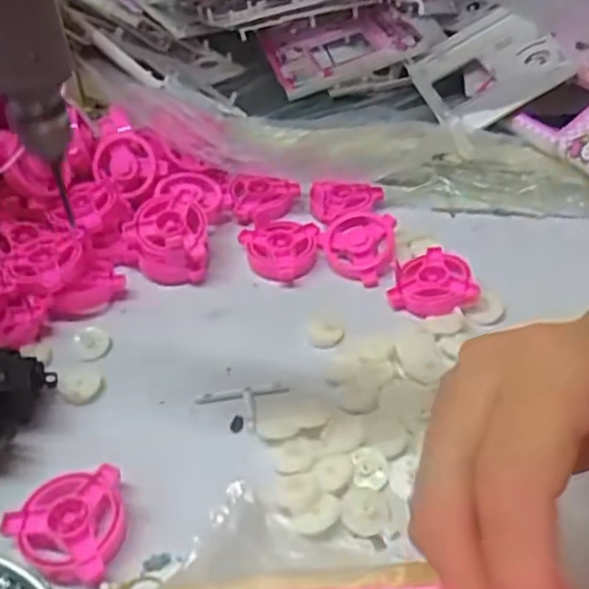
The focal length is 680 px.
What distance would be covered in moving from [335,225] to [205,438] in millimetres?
180

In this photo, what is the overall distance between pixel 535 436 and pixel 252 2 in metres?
0.683

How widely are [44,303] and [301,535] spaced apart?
214mm

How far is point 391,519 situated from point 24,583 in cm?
16.5

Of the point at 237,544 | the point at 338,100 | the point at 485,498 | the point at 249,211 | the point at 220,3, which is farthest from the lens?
the point at 220,3

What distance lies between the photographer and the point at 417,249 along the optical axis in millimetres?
465

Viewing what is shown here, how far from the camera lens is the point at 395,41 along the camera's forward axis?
641mm

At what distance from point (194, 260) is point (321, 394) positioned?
0.432ft

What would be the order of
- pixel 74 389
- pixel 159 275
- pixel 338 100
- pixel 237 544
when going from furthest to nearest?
1. pixel 338 100
2. pixel 159 275
3. pixel 74 389
4. pixel 237 544

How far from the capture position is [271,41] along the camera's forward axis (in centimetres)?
67.3

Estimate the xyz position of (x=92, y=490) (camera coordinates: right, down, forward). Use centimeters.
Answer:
(-9.7, 9.4, 32.7)

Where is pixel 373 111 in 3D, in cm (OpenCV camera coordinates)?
(7.1, -16.4, 60.1)

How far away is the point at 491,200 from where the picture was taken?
0.508 metres

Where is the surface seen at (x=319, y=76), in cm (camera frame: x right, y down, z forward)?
(2.3, -20.4, 62.8)

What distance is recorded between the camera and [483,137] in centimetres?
53.8

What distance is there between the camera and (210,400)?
14.98 inches

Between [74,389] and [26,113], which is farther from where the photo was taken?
[74,389]

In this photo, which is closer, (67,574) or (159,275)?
(67,574)

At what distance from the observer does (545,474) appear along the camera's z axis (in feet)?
0.537

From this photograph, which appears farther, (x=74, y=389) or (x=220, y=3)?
(x=220, y=3)

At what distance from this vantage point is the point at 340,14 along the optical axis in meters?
0.655

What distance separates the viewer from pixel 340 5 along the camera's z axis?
0.647 m

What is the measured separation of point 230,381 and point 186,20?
523mm
